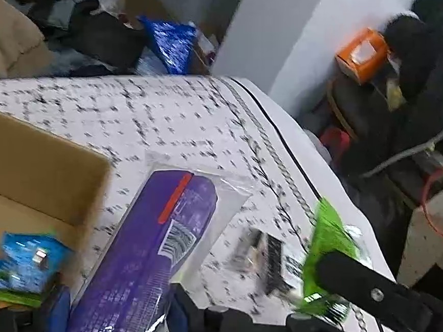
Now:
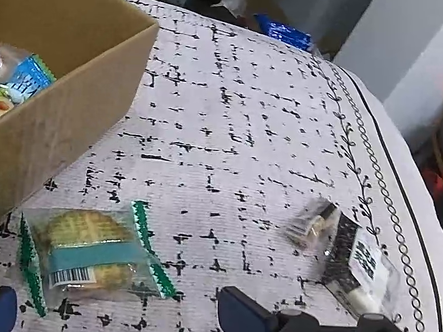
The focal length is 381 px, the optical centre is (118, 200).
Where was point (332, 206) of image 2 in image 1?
[260, 233]
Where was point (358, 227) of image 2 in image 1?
[282, 242]
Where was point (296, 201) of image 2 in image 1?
[232, 236]
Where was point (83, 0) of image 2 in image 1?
[42, 148]
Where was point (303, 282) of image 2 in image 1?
[253, 297]
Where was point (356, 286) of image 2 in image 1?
[291, 288]
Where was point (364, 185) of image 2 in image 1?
[279, 194]
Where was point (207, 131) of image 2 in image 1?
hidden
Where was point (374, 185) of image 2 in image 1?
[287, 191]
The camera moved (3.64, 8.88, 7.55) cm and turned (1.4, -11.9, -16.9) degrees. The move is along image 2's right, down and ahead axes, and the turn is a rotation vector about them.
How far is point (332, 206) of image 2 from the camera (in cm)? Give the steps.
Same point in image 1: (260, 233)
Lens distortion: too large to triangulate
Depth ≈ 25.4 cm
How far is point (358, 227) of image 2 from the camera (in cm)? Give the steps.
Same point in image 1: (282, 242)
Lens distortion: too large to triangulate
Depth ≈ 24.0 cm
